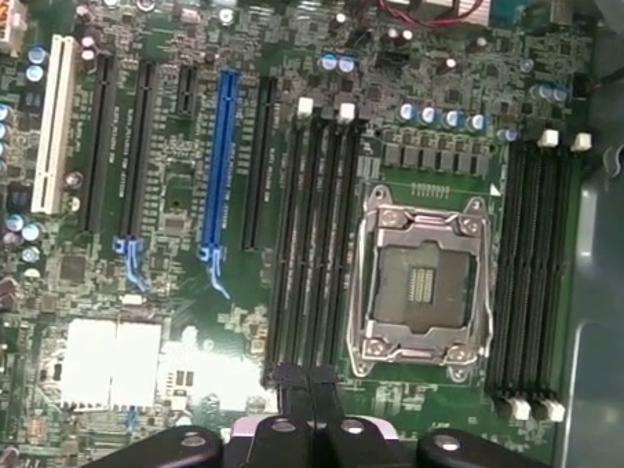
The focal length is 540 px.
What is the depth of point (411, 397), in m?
0.29
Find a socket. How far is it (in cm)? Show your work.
Position in the image: (418, 278)
Endpoints: (417, 363), (424, 208)
Size in pixels = √((424 − 417)² + (363 − 208)²) = 155 px
True size ≈ 8.4 cm
Distance = focal length × true size / size in pixels = 540 × 8.4 / 155 = 29.3 cm
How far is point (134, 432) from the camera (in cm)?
27.4
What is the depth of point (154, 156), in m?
0.28
